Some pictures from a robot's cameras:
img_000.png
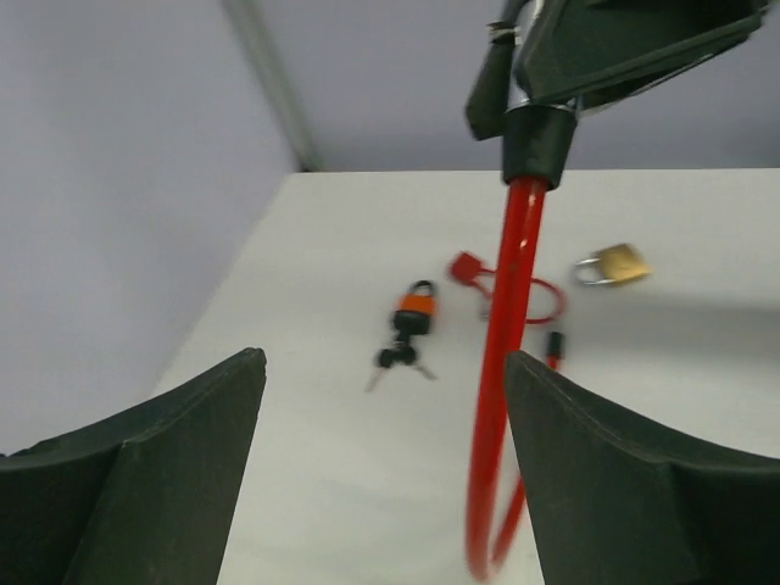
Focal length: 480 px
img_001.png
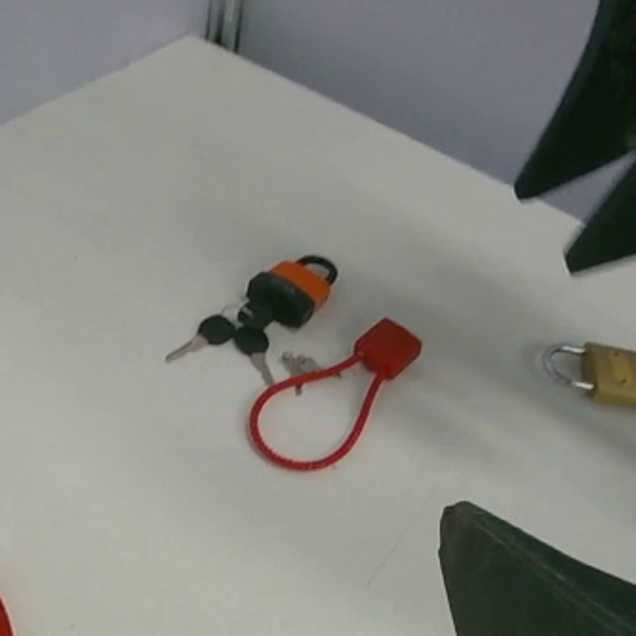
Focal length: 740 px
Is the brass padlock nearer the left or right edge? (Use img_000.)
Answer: right
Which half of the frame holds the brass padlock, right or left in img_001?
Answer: right
